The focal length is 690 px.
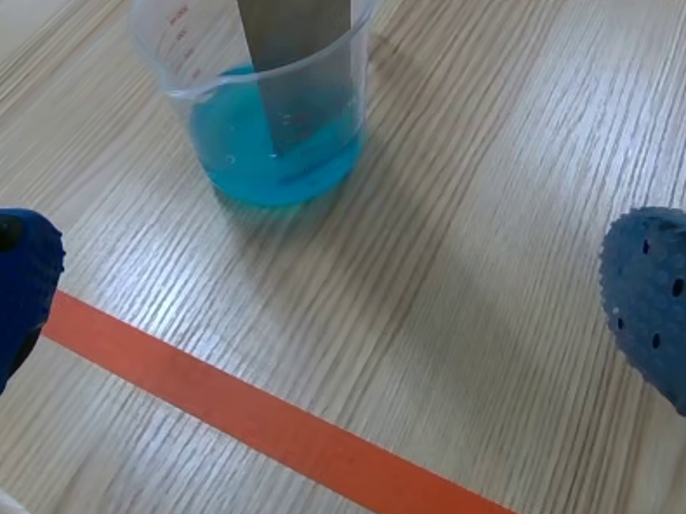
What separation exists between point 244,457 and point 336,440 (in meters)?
0.032

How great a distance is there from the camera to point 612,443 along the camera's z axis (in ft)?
0.765

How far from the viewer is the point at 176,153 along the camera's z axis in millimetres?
321

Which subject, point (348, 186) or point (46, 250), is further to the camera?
point (348, 186)

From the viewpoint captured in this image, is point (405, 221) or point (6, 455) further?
point (405, 221)

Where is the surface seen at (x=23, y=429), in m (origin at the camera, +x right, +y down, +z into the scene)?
(-0.120, 0.065, 0.249)

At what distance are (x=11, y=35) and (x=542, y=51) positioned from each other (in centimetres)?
30.5

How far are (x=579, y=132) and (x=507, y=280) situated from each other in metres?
0.085

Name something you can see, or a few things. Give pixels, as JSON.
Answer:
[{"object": "beaker", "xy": [172, 13]}]

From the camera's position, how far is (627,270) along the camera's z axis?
10.7 centimetres

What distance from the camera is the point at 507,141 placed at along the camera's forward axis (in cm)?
30.8

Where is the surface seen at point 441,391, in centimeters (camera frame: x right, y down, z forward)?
(3.4, 4.7, 24.7)

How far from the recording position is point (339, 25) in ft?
0.877

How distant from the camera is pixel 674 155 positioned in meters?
0.297

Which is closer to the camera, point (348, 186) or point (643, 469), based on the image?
point (643, 469)

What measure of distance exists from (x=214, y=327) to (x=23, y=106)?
0.185 m

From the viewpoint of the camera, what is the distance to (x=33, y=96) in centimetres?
35.5

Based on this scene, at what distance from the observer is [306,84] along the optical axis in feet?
0.773
